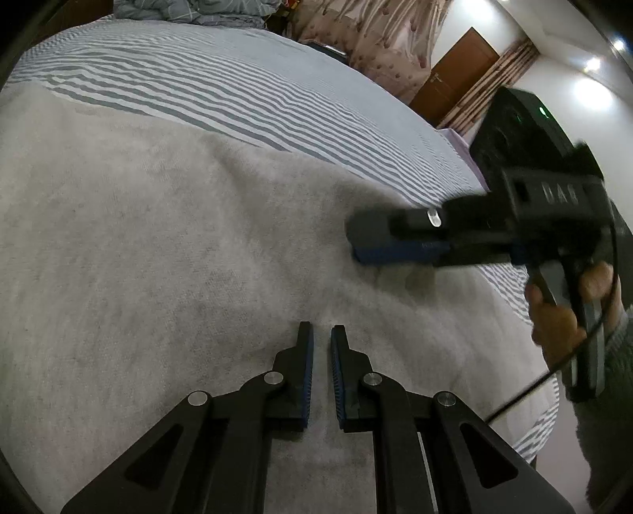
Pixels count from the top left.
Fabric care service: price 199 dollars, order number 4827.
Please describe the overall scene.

The scene is an indoor room viewed from just behind a pair of black gripper jaws, which point towards a greyish-beige cloth spread on a striped bed. On the right, a hand holds another black device with a cable attached. Curtains, a brown door and bright ceiling lights appear in the background.

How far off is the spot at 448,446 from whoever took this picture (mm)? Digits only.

45

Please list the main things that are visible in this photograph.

The photograph shows a bed with a striped sheet, a plain greyish cloth, black gripper jaws, a hand holding a black device, curtains and a brown door.

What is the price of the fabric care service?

The price of the fabric care service is 199 dollars.

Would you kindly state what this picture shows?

The picture shows black gripper jaws facing a soft, plain cloth laid over a striped bed, while a person holds a second black device at the right.

